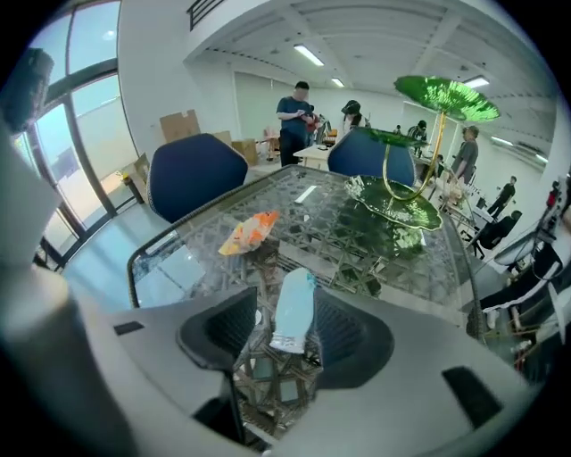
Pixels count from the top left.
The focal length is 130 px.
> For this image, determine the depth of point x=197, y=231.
around 26.6 centimetres
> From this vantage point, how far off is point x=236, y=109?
around 272.7 centimetres
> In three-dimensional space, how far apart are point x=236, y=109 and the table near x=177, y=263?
around 408.2 centimetres
